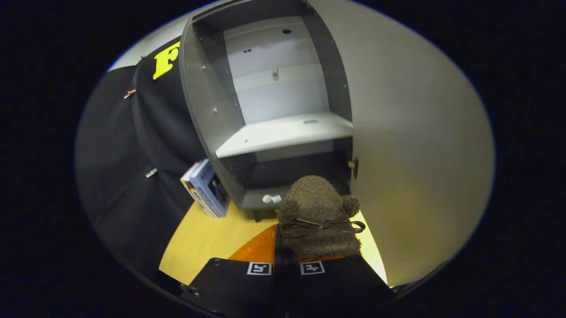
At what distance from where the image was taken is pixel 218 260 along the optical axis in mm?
61

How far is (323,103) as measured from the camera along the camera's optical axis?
0.52 metres

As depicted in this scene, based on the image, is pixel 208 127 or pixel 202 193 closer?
pixel 208 127

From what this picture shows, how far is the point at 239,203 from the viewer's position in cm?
41.4

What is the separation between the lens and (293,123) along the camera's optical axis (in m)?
0.43

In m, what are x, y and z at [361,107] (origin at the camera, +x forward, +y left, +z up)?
(0.232, -0.147, 0.127)

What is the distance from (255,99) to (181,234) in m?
0.77

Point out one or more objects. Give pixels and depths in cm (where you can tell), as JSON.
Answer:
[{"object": "grey shoe cabinet", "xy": [207, 110]}, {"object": "yellow floor", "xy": [204, 238], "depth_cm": 45.3}, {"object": "brown fuzzy shoe", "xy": [316, 216]}, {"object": "open cabinet door", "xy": [420, 154]}, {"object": "pale shelf", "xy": [283, 132], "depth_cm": 36.4}]

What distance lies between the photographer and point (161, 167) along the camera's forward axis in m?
0.62

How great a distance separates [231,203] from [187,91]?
568 mm

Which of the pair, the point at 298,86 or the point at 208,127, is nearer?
the point at 208,127

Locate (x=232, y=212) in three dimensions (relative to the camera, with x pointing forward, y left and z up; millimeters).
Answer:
(578, 234, -240)

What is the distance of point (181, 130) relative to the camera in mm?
610

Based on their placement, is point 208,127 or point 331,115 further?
point 331,115

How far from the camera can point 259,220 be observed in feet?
1.67

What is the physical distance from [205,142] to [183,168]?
23.12 inches

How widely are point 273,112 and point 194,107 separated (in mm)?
348

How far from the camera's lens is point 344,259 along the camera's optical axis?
0.206 feet
